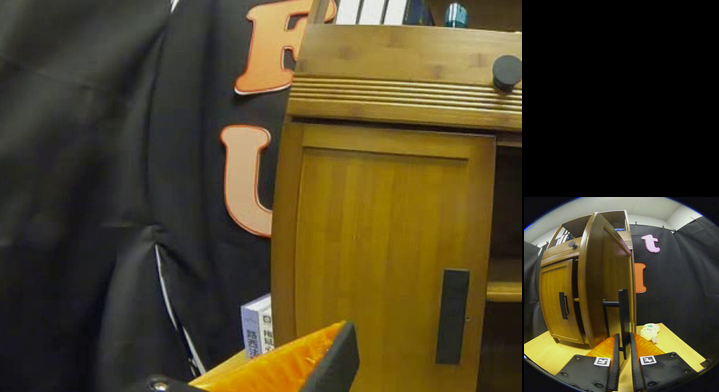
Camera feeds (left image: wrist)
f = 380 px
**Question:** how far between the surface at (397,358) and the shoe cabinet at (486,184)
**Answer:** about 11.0 inches

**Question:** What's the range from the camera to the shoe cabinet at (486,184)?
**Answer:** about 14.8 inches

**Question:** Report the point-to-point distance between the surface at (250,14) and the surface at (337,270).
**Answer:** about 35.7 inches

